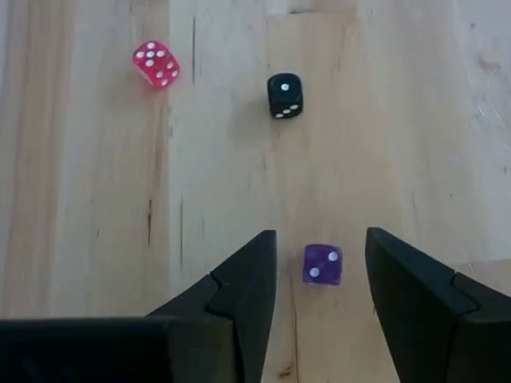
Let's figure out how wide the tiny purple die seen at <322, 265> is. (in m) It measures about 0.013 m.
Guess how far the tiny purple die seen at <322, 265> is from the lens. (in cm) It's 12.0 cm away.
